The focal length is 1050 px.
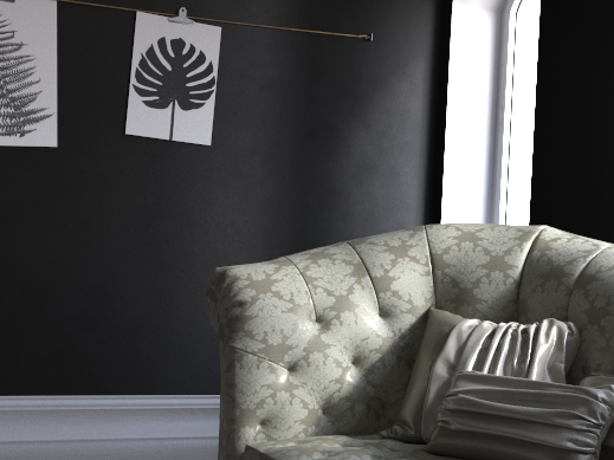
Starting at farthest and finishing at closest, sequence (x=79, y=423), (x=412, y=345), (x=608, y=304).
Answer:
(x=79, y=423), (x=412, y=345), (x=608, y=304)

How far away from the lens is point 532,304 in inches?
129

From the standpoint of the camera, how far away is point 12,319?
4.76 m

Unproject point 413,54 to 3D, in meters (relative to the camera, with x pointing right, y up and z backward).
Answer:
(0.56, 0.92, -5.51)

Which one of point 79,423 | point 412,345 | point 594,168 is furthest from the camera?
point 79,423

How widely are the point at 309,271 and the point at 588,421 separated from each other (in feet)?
3.73

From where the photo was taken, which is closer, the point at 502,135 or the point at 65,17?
the point at 65,17

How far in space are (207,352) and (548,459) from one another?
2.77m

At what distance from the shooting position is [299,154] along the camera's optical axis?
5268 mm

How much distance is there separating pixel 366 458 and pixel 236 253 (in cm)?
245

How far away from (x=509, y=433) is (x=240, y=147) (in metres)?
2.85

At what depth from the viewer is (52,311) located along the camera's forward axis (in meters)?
4.82

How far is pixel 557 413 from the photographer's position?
8.37 ft

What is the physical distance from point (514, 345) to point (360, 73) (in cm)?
263

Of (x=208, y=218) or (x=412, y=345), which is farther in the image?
(x=208, y=218)

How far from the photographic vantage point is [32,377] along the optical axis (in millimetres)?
4782

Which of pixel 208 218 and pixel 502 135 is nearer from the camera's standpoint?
pixel 208 218

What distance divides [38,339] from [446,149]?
2228 mm

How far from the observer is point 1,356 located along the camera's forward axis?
4739 millimetres

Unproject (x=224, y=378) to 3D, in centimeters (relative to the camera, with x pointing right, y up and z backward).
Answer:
(-25, -46, -324)

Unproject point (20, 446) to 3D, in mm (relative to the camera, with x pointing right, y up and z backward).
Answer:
(-1250, -953, -4725)

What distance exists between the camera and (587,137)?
14.2ft

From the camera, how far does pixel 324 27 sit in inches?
210
